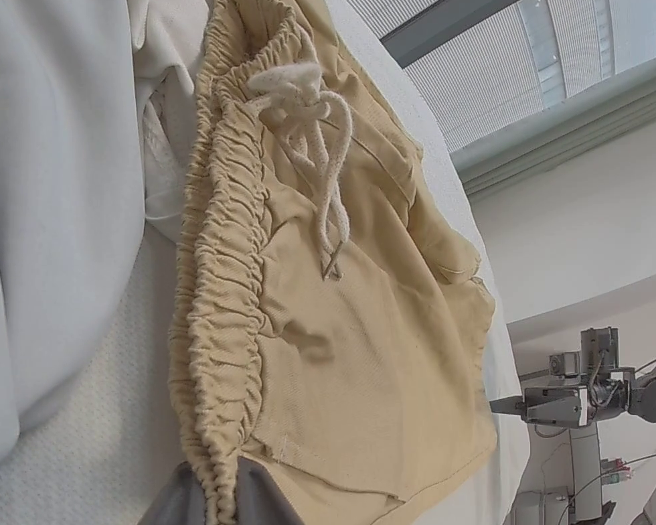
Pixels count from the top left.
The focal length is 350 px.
What's the depth to the point at x=30, y=32? In mm, please.
Answer:
About 65 mm.
what is distance of the point at x=399, y=257 to the camera
In mm, please.
Answer:
About 259 mm.
Estimate how far from the lens the point at x=369, y=177 is. In mm, please.
Answer:
About 211 mm.
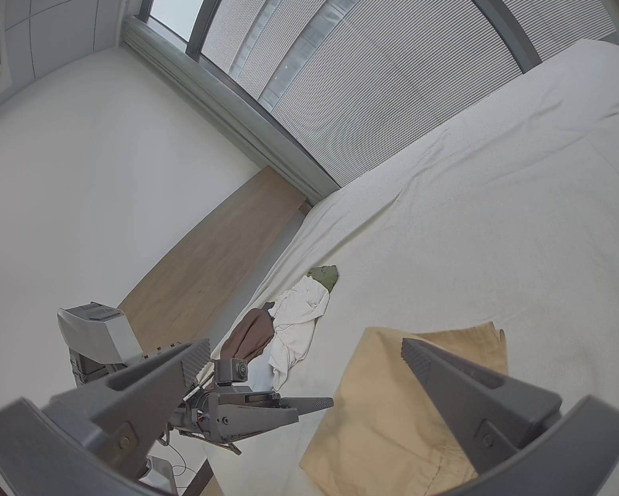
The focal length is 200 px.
What's the depth to the point at x=243, y=294? In mm, please.
Answer:
About 1071 mm.
what is distance of the point at x=121, y=187 to the camera
In mm, please.
Answer:
About 884 mm.
Estimate how far from the lens the point at x=307, y=226 is. In mm, please.
Answer:
About 1256 mm.
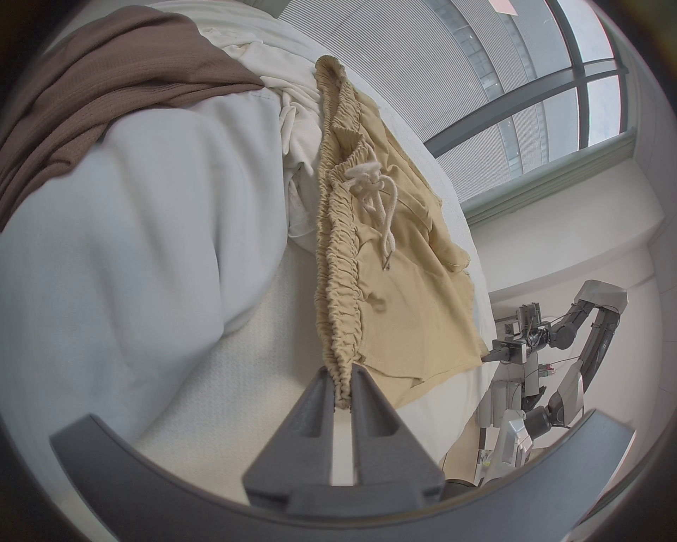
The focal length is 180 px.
What's the depth to the point at x=248, y=392? In mm, please.
Answer:
About 81 mm.
what is distance of the point at x=243, y=186 to the camera
In mm, please.
Answer:
About 94 mm.
Estimate how far from the lens the point at x=343, y=354 is. In mm, please.
Answer:
About 80 mm.
